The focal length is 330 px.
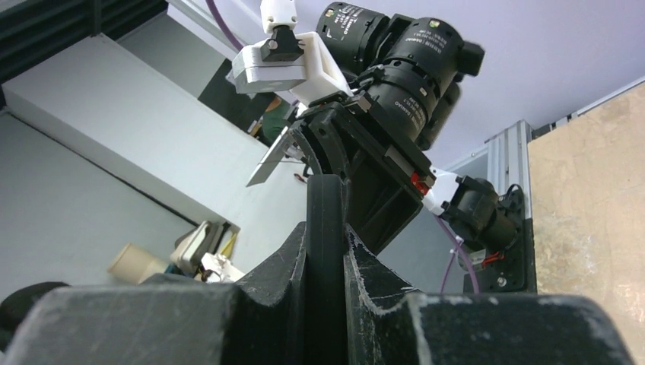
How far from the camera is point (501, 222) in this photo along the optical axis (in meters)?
0.536

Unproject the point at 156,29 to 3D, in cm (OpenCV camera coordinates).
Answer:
(-175.7, -161.0, 333.1)

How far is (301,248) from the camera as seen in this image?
0.377 feet

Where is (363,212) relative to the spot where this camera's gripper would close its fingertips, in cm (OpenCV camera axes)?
(2.7, -0.8, 8.5)

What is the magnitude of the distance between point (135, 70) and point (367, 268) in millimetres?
3486

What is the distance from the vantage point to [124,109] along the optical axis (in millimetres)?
2722

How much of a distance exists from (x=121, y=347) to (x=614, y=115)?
28.16 inches

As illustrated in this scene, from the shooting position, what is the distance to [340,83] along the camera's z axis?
213mm

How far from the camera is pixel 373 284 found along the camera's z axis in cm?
8.9

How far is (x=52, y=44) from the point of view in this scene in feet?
8.245

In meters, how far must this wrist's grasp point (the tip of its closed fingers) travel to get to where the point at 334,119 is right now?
0.089

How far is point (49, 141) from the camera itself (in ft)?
8.600

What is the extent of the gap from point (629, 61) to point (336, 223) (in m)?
0.720

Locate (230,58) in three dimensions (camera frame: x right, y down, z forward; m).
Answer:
(-0.329, -0.428, 1.097)

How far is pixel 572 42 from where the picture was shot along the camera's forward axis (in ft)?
1.876

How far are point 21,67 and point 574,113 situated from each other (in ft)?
11.004

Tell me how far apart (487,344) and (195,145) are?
310.7 centimetres

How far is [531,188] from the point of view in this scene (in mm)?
598

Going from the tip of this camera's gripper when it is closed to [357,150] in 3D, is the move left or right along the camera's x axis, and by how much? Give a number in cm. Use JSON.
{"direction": "right", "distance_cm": 2.1}

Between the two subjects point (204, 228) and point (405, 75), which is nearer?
point (405, 75)

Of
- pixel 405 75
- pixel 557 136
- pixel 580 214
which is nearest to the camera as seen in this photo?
pixel 405 75

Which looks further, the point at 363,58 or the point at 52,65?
the point at 52,65

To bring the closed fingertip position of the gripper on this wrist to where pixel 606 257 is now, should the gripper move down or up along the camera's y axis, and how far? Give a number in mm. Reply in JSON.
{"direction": "down", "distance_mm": 66}

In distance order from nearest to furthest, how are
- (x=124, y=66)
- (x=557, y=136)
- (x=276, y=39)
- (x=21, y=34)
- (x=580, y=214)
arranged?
(x=276, y=39) < (x=580, y=214) < (x=557, y=136) < (x=21, y=34) < (x=124, y=66)

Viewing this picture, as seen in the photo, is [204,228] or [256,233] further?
[256,233]

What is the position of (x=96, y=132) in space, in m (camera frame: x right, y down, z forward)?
(-1.801, -0.423, 2.539)

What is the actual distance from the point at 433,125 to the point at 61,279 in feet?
9.433
